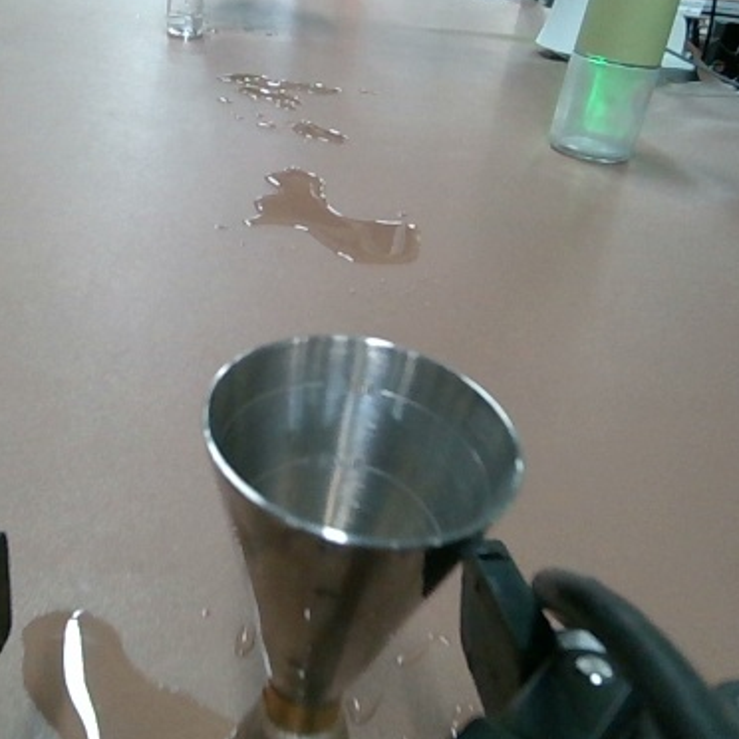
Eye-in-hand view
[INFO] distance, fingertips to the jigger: 51 millimeters
